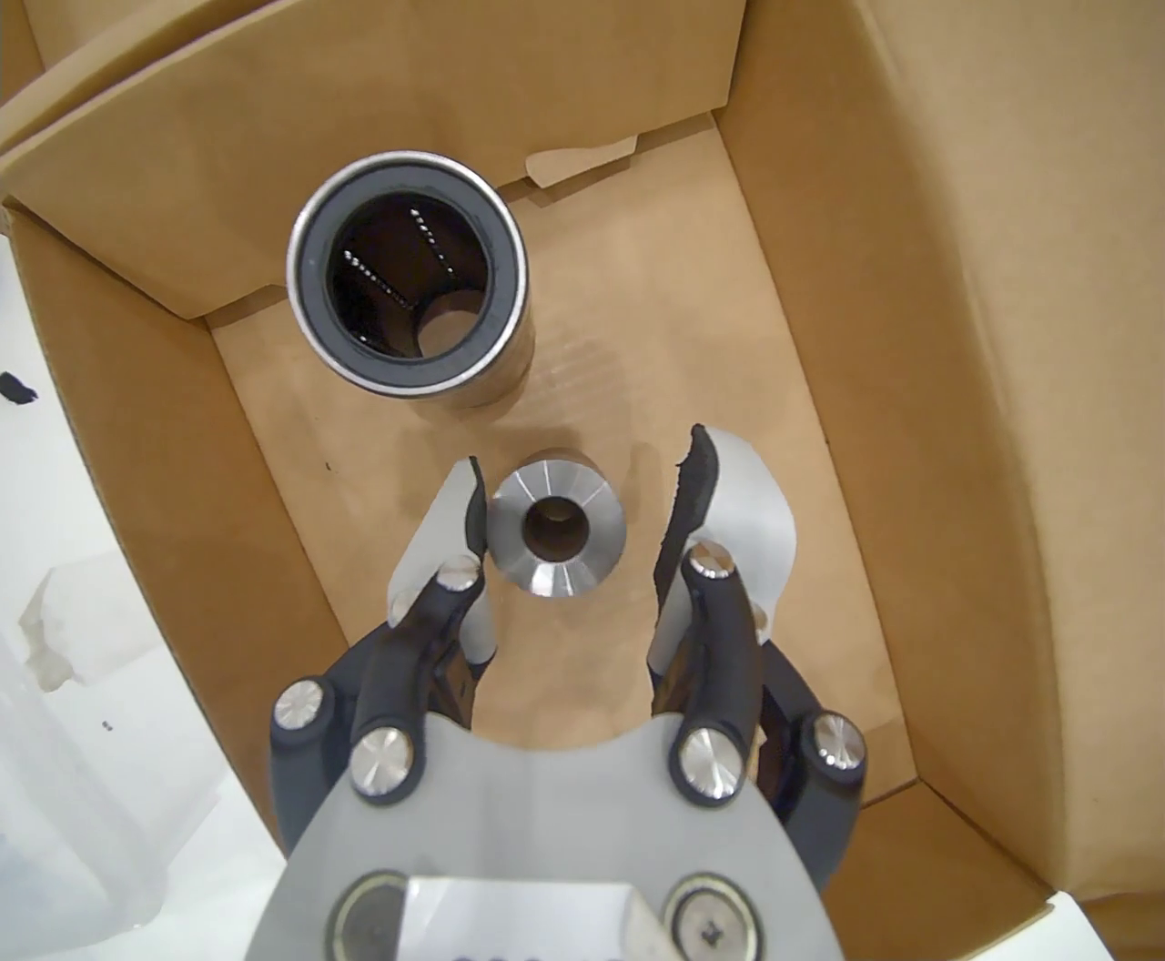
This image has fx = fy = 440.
Input: Find the distance between the large dark cylindrical bearing at pixel (406, 255) and the camera. Write numbers in words.
Output: eleven centimetres
Input: For my lab report, what is the width of the large dark cylindrical bearing at pixel (406, 255)? Write numbers in words.
Output: five centimetres
